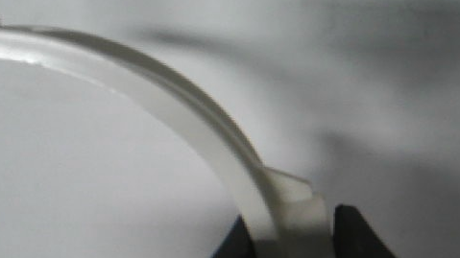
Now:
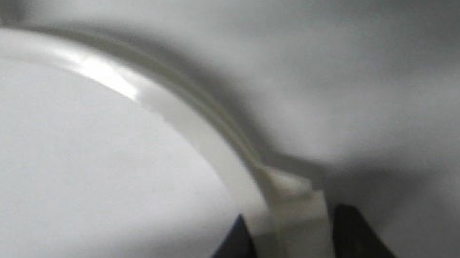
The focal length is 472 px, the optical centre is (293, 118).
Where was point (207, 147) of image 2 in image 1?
moved
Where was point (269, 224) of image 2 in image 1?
moved
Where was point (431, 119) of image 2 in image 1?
[165, 160]
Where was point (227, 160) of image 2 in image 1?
moved
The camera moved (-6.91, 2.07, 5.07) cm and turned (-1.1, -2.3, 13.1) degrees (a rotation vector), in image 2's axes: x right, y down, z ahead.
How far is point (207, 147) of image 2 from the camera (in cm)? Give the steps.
In image 1: it moved, so can't triangulate
Depth ≈ 10.0 cm
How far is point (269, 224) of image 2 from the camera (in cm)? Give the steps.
In image 1: it moved, so can't triangulate
Depth ≈ 10.1 cm
